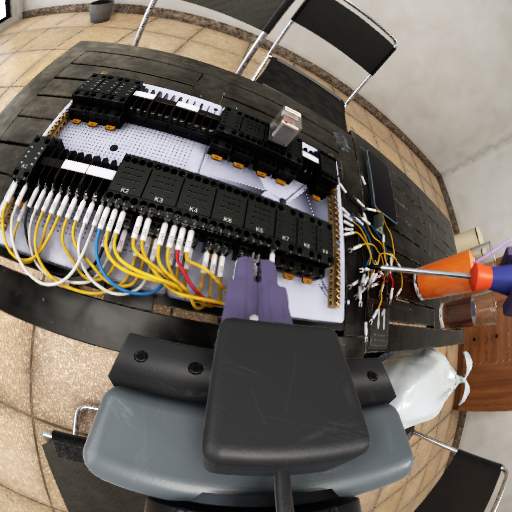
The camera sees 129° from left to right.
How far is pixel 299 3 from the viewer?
875mm

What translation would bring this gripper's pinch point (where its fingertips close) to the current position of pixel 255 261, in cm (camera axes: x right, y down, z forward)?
(0.1, -0.9, 0.7)

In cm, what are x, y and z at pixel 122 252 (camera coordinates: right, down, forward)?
(-10.4, -0.3, 15.6)

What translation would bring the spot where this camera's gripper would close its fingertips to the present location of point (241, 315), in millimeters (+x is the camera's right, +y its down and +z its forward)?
(-5, 13, -59)

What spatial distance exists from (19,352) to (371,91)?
107.15 inches

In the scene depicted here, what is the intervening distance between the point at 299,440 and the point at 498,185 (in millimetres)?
3209

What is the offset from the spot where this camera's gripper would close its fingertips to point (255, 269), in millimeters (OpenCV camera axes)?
(1, -4, 3)

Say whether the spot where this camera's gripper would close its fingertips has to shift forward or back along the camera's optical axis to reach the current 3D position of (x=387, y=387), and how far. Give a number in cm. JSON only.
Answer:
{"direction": "back", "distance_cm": 9.6}

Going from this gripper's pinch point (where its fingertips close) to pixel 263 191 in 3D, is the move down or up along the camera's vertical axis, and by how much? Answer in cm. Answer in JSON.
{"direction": "up", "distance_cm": 8.1}

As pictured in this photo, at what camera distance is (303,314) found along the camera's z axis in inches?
8.36

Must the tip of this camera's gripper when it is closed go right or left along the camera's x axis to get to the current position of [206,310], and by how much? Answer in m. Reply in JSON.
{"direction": "left", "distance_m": 0.041}

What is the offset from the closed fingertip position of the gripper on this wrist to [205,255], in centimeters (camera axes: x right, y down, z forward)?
(-3.8, -1.4, 1.7)

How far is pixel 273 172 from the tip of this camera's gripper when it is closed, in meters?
0.14

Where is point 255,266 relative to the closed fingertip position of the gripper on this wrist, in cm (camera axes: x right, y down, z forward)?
(0.1, -0.6, 0.4)

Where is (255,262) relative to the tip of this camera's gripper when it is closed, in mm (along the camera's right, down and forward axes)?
(1, -9, 6)

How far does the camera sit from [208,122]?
204 millimetres

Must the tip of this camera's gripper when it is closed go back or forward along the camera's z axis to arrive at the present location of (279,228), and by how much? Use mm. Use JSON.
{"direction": "forward", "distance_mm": 31}

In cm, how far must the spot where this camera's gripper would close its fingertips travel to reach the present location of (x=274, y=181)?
13.0

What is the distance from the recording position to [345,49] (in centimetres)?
63.2
